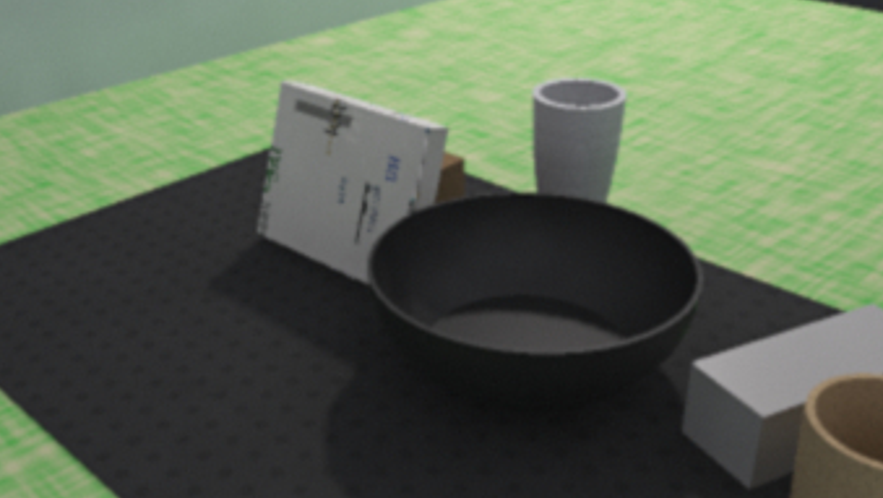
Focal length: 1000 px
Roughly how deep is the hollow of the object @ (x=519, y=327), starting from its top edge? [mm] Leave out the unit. 46
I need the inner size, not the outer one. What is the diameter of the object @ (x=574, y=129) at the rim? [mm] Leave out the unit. 45
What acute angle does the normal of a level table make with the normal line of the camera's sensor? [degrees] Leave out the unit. 62
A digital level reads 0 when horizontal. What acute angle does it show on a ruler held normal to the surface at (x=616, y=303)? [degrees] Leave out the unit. 46
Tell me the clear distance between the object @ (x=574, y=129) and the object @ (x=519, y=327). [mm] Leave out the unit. 55
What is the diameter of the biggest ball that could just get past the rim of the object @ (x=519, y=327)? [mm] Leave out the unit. 144
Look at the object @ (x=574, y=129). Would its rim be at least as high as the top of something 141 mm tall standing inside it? Nope.
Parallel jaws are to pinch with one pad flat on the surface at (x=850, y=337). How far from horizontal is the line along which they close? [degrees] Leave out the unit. 90
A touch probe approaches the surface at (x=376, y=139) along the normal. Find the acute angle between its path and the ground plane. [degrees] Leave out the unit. 17
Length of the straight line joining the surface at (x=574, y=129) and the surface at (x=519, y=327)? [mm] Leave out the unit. 128
